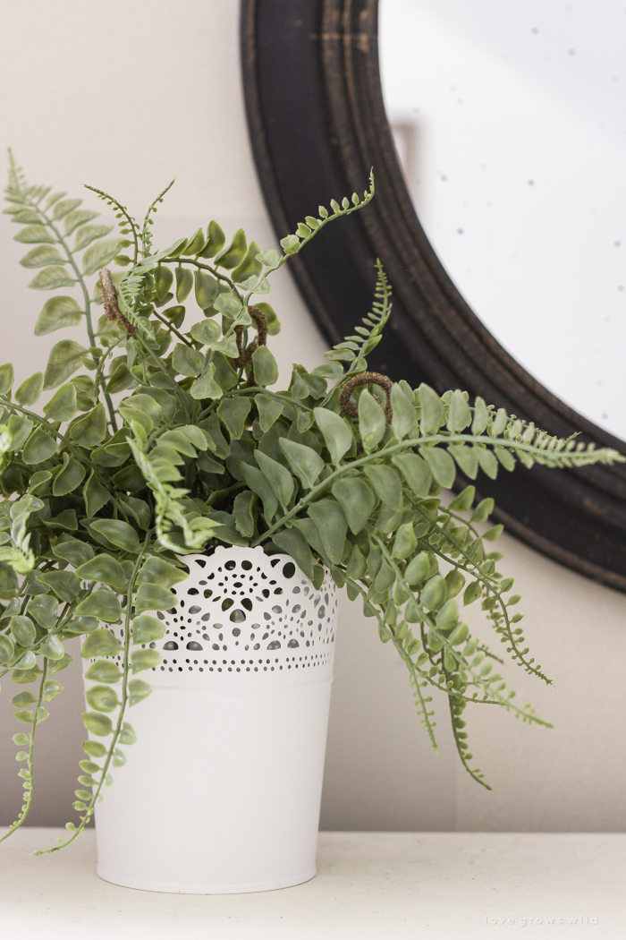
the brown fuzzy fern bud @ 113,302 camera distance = 0.542 meters
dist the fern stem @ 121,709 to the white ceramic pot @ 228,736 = 0.073 meters
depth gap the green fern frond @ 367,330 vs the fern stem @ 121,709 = 0.149 meters
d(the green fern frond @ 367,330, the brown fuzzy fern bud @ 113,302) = 0.159 meters
